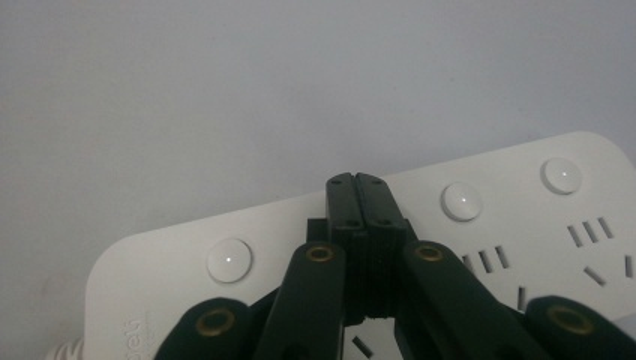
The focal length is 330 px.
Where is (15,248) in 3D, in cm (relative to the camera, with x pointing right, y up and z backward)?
(-12.7, -2.9, -13.7)

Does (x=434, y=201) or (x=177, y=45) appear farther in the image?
(x=177, y=45)

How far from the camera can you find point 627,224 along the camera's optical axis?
4.68 inches

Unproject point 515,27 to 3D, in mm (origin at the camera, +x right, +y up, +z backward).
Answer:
(119, 92, -195)

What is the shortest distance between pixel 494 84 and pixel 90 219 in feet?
0.698

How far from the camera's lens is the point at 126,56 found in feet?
0.572

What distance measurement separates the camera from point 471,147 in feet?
0.540

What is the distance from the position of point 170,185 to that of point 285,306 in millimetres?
114

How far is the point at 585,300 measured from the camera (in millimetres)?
109

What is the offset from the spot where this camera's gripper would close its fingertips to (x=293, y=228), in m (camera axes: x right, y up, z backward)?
(-0.017, -0.011, -0.001)

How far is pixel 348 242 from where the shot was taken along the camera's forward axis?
0.074 meters

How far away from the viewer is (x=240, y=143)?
0.521 ft

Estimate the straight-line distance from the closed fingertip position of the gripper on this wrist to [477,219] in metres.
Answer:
0.050

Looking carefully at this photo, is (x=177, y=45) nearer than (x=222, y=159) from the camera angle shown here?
No

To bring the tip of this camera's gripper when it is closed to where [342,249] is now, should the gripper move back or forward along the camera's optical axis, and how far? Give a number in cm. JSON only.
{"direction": "back", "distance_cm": 4.1}

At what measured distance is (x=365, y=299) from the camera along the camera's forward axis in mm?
76

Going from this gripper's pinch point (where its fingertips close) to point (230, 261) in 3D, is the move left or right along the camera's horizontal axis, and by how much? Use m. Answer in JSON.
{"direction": "left", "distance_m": 0.038}

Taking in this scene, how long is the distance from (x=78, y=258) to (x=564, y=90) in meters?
0.256

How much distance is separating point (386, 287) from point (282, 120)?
110 mm

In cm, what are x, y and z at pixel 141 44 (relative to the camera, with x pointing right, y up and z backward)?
(-9.6, 7.4, -17.8)

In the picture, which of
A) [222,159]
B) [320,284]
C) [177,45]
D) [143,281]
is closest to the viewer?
[320,284]

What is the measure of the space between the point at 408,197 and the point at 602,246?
0.071 meters

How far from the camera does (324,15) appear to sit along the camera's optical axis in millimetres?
191

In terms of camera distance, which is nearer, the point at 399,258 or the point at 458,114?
the point at 399,258

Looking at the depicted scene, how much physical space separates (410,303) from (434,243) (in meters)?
0.015

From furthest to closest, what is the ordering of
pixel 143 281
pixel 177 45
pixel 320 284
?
pixel 177 45, pixel 143 281, pixel 320 284

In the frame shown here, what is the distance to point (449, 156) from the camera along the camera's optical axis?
0.531ft
